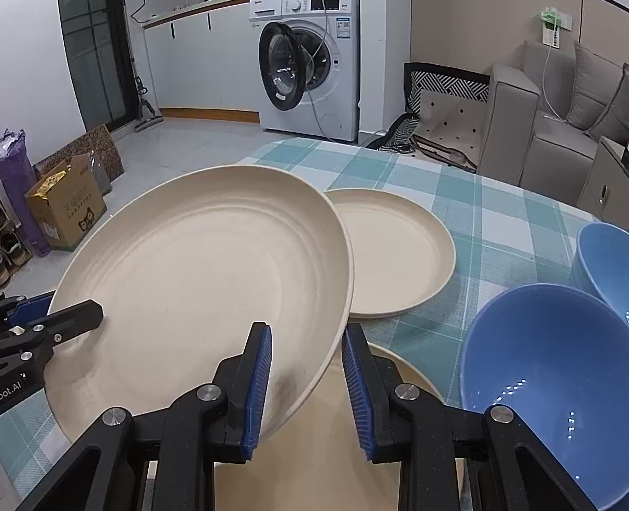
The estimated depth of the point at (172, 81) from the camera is 81.5 inches.
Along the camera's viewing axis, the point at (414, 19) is 58.0 inches out.
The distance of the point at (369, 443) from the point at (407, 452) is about 0.4 inches.
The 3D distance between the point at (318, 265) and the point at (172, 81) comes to 103.0 inches.
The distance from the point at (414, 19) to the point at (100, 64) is 88.9 inches.
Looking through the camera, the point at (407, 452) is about 2.6 inches away.
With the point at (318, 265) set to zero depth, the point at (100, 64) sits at 60.3 inches.
